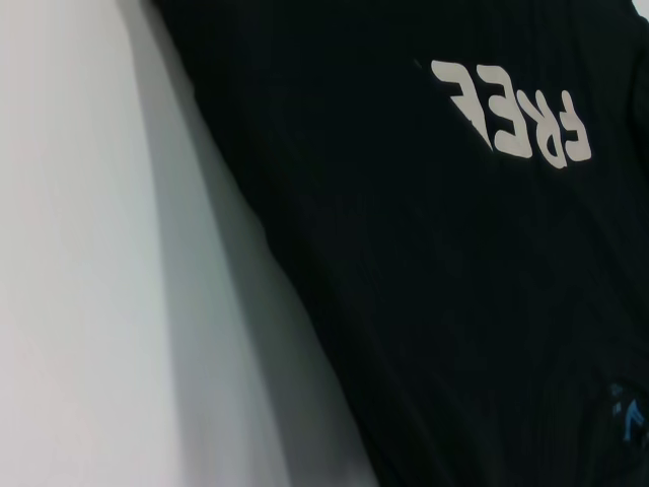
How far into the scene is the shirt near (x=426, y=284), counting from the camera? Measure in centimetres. 24.9
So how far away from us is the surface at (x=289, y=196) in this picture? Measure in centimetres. 21.3
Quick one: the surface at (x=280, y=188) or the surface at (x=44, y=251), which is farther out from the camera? surface at (x=280, y=188)
